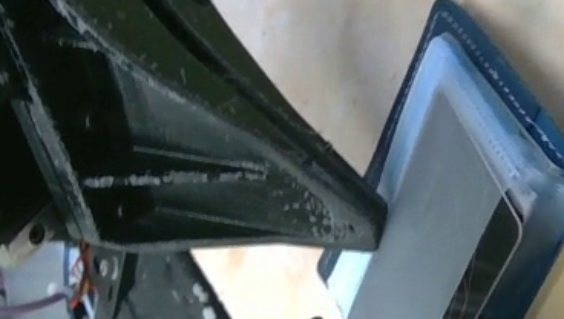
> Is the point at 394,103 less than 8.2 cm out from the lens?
nope
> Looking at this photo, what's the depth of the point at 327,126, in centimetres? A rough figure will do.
Depth: 24 cm.
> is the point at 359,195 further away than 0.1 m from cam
yep
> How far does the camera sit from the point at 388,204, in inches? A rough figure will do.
7 in.
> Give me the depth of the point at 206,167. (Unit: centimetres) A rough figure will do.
It's 19 cm away.
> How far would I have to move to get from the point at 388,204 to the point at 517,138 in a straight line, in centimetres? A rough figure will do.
It's about 6 cm.
